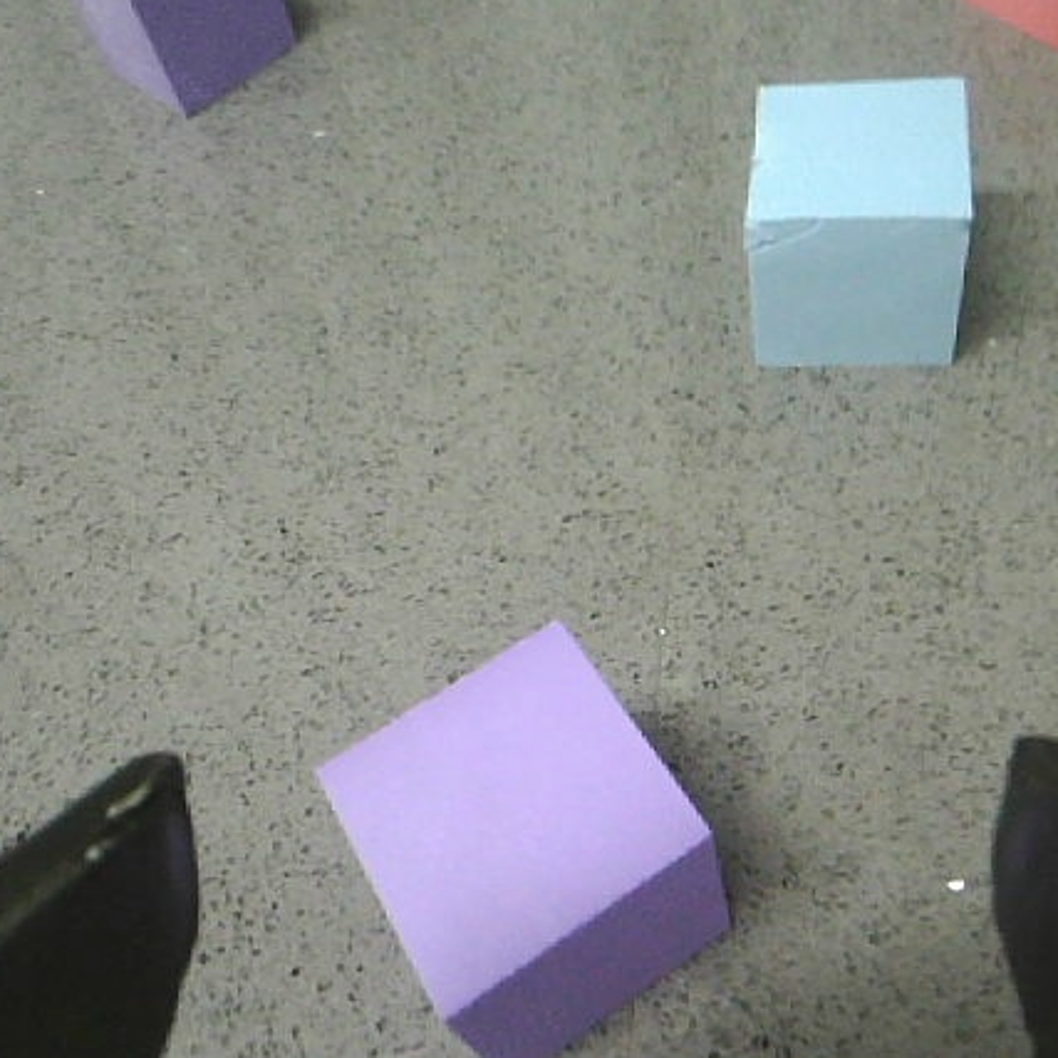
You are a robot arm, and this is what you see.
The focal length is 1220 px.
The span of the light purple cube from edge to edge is 6.1 cm.
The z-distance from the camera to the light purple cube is 24.2 cm.
